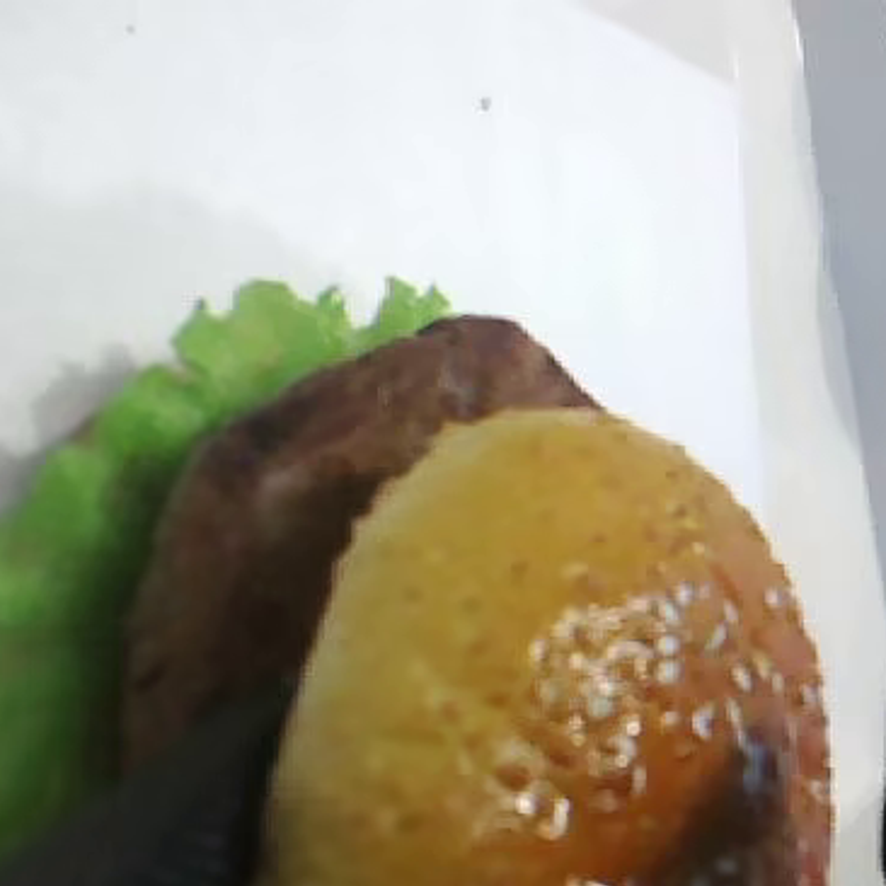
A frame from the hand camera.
Compute the displacement from the fingertips to the patty in the end-effector frame. Answer in millimeters. Answer in a sentence.
Relative to the gripper's fingertips, the patty is positioned 34 mm to the left, 25 mm up and 15 mm forward.

